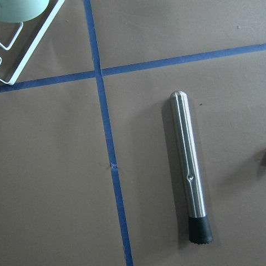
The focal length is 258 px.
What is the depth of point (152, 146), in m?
0.365
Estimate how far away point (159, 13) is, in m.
0.362
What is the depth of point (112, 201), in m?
0.364
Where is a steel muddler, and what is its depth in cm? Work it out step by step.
Position in the image: (190, 172)
Edge pixels: (174, 91), (201, 244)
Size in the image = √((201 − 174)² + (244 − 91)²) = 155 px
True size ≈ 20.8 cm
Depth = focal length × true size ÷ size in the image = 258 × 20.8 ÷ 155 = 34.6 cm
